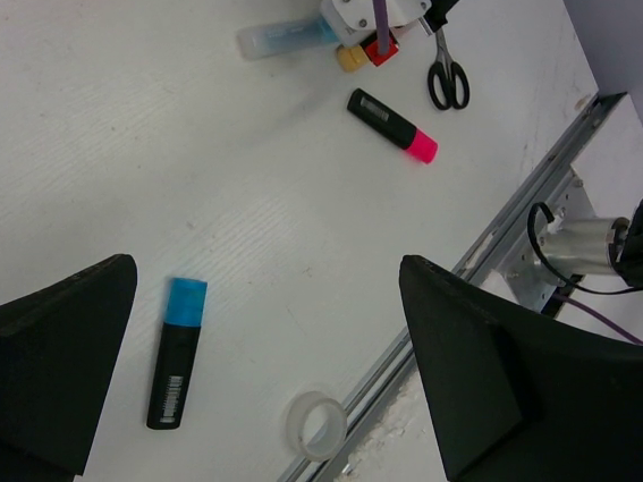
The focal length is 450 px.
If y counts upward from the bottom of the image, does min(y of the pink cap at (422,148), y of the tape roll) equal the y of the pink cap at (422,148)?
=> no
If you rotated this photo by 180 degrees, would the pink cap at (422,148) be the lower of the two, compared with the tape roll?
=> yes
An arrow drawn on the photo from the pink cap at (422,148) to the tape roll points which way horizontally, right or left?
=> left
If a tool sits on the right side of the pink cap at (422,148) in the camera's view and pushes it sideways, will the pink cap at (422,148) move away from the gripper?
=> no
